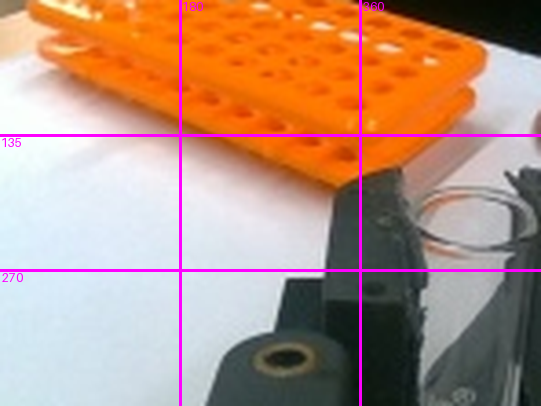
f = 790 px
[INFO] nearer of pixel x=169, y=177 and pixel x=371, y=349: pixel x=371, y=349
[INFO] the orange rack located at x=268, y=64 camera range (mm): 404
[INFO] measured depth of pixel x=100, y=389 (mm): 290
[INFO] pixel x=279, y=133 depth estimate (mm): 401
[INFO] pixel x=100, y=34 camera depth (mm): 444
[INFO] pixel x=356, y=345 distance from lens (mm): 80
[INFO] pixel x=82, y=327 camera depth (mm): 318
